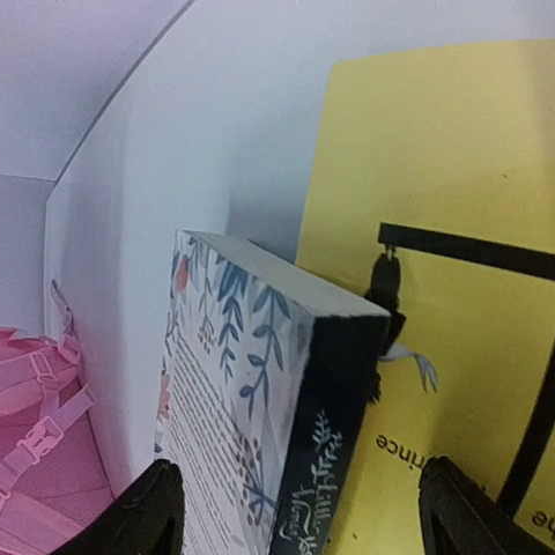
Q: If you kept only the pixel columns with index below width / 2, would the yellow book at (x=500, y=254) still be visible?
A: no
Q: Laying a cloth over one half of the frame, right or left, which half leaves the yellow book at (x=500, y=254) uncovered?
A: left
